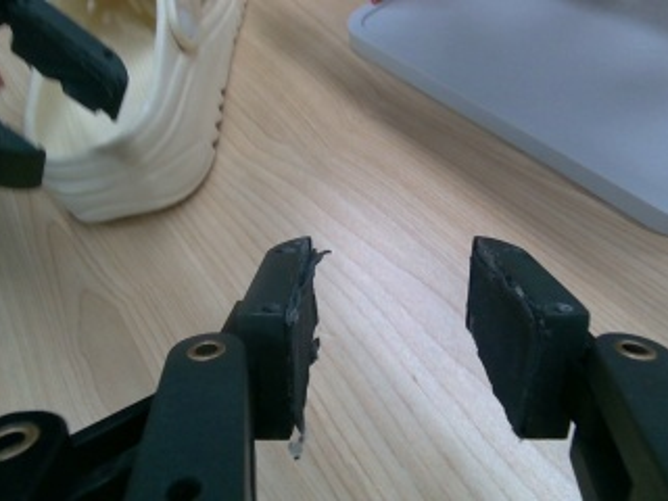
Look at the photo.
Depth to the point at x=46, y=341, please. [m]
0.220 m

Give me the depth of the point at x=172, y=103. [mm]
228 mm

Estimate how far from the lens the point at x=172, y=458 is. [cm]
5.0 cm

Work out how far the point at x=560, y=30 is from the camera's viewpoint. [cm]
25.5 cm

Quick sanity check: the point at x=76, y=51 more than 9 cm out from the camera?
yes

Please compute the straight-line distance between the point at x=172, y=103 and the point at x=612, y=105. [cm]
21.8 cm

